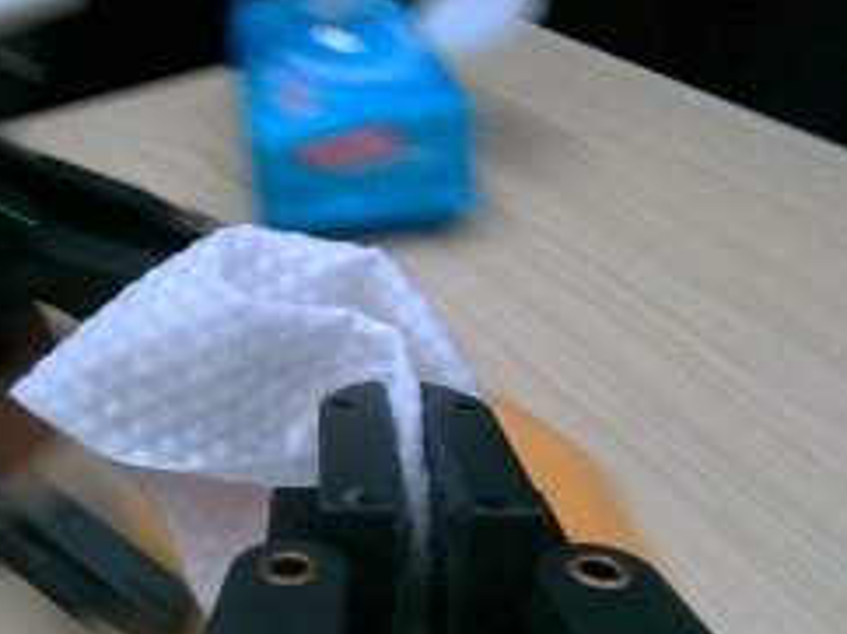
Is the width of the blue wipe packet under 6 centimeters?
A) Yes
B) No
B)
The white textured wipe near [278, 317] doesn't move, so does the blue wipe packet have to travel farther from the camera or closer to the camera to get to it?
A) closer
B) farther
A)
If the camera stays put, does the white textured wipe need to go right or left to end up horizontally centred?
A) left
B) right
B)
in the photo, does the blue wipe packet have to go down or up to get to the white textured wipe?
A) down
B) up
A)
